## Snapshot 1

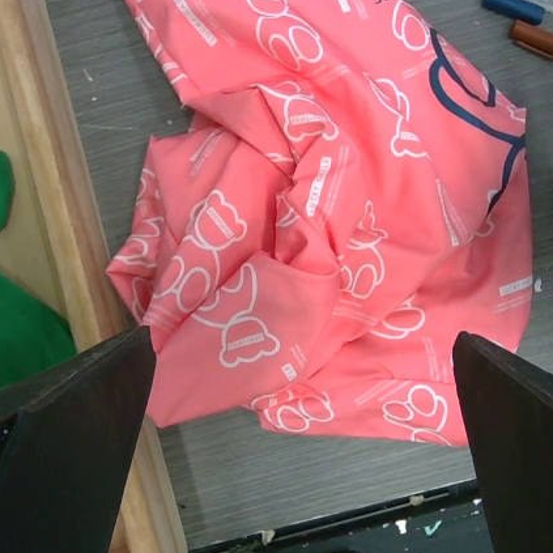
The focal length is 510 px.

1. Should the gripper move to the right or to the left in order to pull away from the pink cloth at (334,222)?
Left.
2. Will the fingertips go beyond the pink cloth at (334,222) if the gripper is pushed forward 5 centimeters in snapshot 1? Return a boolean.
False
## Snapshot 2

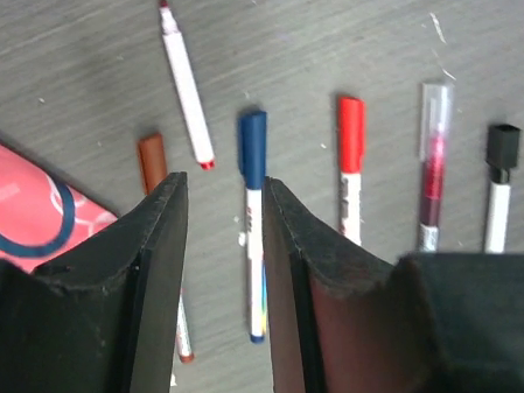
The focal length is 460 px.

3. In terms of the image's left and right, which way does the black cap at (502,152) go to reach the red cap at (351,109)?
Left.
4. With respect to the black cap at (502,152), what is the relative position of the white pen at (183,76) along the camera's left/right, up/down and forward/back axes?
Left by 17.2 centimeters / up by 3.8 centimeters / back by 2.5 centimeters.
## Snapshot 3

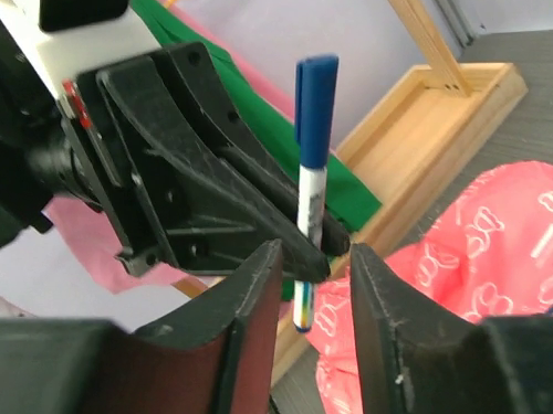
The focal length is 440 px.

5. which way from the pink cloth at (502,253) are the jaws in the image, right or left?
Left.
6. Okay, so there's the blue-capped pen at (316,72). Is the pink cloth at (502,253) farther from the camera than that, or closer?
Farther.
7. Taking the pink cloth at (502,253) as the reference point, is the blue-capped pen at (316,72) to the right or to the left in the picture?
Left.
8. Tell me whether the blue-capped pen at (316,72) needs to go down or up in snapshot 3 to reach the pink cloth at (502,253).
Down.
